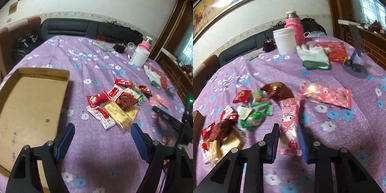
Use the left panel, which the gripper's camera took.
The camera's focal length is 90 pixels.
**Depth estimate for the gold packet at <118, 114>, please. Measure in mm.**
approximately 222 mm

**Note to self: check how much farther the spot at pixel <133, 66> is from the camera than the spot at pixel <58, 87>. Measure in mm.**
approximately 200 mm

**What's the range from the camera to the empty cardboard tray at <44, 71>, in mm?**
approximately 241 mm

